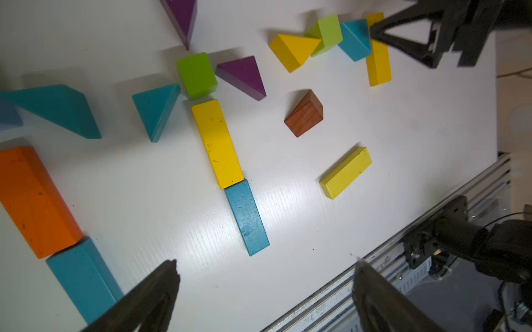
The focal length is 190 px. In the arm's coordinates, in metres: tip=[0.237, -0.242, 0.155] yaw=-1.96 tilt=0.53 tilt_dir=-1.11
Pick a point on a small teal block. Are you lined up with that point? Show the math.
Small teal block: pixel (78, 266)
Where the gripper would land: (223, 200)
Gap right in the picture ≈ -0.136 m
Gap up in the picture ≈ -0.044 m
Picture right, in the arm's axes = (cos(yaw), sin(yaw)) = (cos(-1.96), sin(-1.96)) = (-0.379, -0.925)
Picture up, in the arm's axes = (-sin(yaw), cos(yaw)) = (0.925, -0.379)
Move = gap right × picture right + gap up × picture up = -0.136 × (-0.379, -0.925) + (-0.044) × (0.925, -0.379) = (0.011, 0.142) m
Goal = tip + move = (0.237, -0.242) + (0.011, 0.142) = (0.248, -0.100) m
Length of the move = √(0.011² + 0.142²) = 0.142 m
Lined up (within 0.02 m)? 0.142 ≥ 0.02, so no
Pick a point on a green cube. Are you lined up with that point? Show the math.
Green cube: pixel (194, 68)
Where the gripper would land: (223, 200)
Gap right in the picture ≈ -0.029 m
Gap up in the picture ≈ 0.130 m
Picture right, in the arm's axes = (cos(yaw), sin(yaw)) = (cos(-1.96), sin(-1.96)) = (-0.379, -0.925)
Picture up, in the arm's axes = (-sin(yaw), cos(yaw)) = (0.925, -0.379)
Move = gap right × picture right + gap up × picture up = -0.029 × (-0.379, -0.925) + 0.130 × (0.925, -0.379) = (0.131, -0.022) m
Goal = tip + move = (0.237, -0.242) + (0.131, -0.022) = (0.368, -0.264) m
Length of the move = √(0.131² + (-0.022)²) = 0.133 m
Lined up (within 0.02 m)? 0.133 ≥ 0.02, so no
